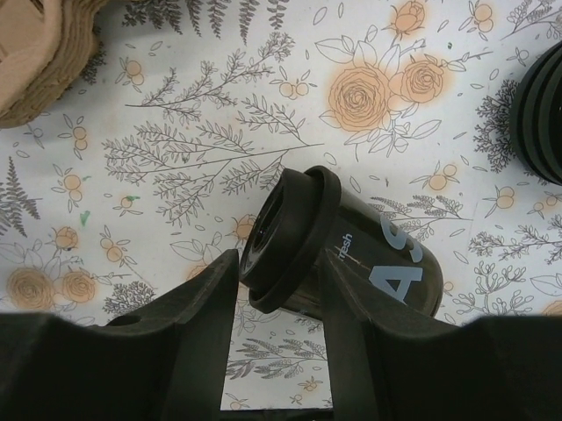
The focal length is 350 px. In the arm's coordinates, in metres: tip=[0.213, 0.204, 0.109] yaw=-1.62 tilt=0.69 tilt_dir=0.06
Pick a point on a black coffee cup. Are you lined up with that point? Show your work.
Black coffee cup: at (309, 215)
Going straight down, the gripper lands at: (281, 248)
Error right in the picture ≈ 0.013 m
Error up in the picture ≈ 0.015 m
Picture right, in the arm's axes = (cos(yaw), sin(yaw)) = (cos(-1.62), sin(-1.62)) = (-0.049, -0.999)
Picture up, in the arm's axes = (-sin(yaw), cos(yaw)) = (0.999, -0.049)
Move = error right * picture right + error up * picture up = 0.013 * (-0.049, -0.999) + 0.015 * (0.999, -0.049) = (0.014, -0.014) m
Target = tip + move = (0.213, 0.204) + (0.014, -0.014) = (0.227, 0.190) m
Distance to move = sqrt(0.014^2 + (-0.014)^2) = 0.01980 m
Lined up (within 0.02 m)? 0.01980 < 0.02, so yes
